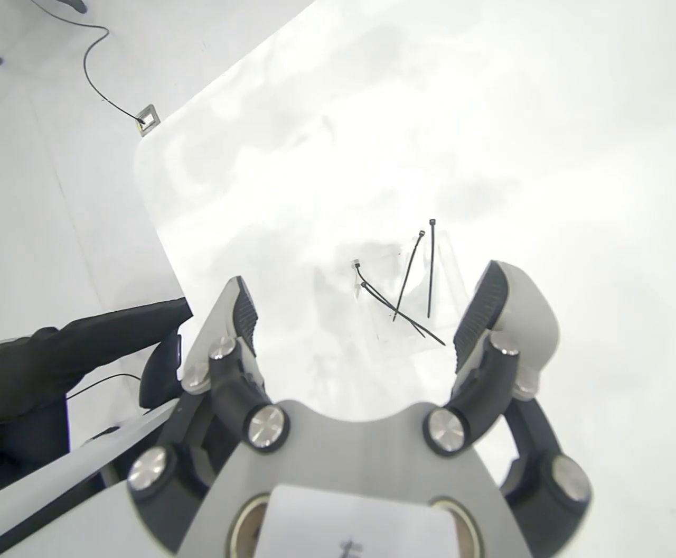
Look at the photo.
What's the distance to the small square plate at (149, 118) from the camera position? 44.8 inches
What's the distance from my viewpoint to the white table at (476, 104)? 9.1 inches
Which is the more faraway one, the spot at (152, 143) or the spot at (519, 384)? the spot at (152, 143)
